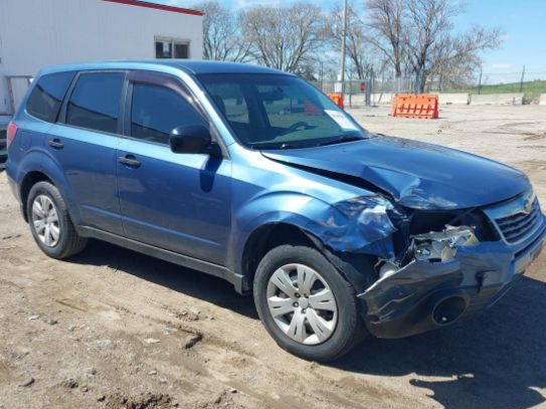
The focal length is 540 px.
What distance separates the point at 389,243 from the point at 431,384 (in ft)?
3.15

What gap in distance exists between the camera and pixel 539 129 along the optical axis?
19.1 meters

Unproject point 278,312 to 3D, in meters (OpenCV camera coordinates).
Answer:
(0.03, 0.72, 3.60)

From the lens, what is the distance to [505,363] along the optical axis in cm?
354

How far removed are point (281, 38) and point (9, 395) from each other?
67.4m

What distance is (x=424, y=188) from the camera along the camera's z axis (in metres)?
3.31

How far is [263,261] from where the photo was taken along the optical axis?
3620 millimetres

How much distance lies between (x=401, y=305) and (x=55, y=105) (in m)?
3.94

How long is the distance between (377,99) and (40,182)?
143ft

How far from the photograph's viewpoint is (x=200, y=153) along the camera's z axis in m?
3.86

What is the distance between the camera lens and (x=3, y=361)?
357 centimetres

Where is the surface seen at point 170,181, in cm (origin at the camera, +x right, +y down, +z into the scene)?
(-77, -17, 408)

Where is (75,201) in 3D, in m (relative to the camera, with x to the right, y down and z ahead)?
(-1.82, -0.03, 4.98)

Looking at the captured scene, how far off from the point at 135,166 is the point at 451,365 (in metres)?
2.76

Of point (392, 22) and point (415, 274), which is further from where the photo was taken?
point (392, 22)

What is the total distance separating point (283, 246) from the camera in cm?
351

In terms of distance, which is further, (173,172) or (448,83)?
(448,83)

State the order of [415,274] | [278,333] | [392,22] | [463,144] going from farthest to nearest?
1. [392,22]
2. [463,144]
3. [278,333]
4. [415,274]

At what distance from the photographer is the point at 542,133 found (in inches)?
688

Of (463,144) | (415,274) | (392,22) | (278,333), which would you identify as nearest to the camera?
(415,274)

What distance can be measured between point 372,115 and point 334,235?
26605 millimetres

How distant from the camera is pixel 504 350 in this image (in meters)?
3.70
